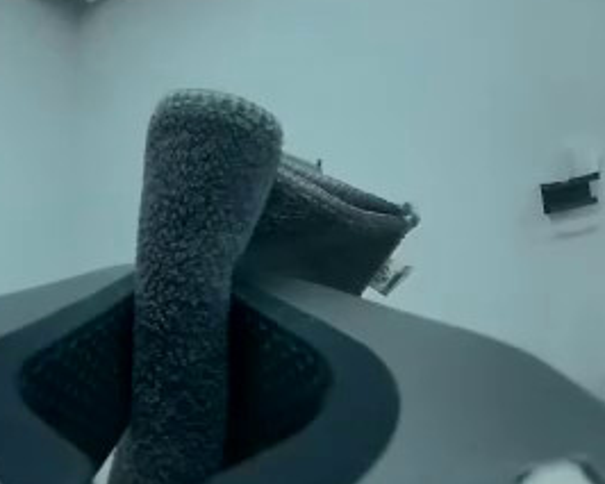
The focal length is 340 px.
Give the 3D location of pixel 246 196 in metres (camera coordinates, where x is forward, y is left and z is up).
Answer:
(0.090, 0.014, 0.011)

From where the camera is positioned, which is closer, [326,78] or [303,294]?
[303,294]

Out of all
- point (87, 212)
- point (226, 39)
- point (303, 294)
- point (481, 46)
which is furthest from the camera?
point (87, 212)

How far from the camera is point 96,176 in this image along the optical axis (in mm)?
1677

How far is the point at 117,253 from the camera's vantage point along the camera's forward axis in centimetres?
168.6

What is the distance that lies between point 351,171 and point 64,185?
159.3cm

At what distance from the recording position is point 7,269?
1410mm

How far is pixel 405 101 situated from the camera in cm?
122.7

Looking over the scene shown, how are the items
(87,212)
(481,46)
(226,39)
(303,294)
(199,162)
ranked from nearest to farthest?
(199,162) → (303,294) → (481,46) → (226,39) → (87,212)

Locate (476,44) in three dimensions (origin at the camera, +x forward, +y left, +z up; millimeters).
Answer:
(1123, -680, 642)

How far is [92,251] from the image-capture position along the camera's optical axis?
5.721ft

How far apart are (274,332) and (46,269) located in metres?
2.063

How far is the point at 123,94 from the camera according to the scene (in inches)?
61.42

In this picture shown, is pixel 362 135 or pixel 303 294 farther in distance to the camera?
pixel 362 135

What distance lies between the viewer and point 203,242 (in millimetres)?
88

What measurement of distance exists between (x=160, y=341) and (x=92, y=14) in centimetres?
241.2

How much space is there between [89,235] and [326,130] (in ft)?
4.627

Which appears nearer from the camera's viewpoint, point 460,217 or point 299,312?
point 299,312

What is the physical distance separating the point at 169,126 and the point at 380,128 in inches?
50.78

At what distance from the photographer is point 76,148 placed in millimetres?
1711

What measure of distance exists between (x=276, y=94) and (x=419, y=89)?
1.851ft

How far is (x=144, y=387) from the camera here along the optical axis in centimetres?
10.1

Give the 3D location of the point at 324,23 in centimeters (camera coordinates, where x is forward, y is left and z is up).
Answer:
(124.2, -13.8, 86.1)
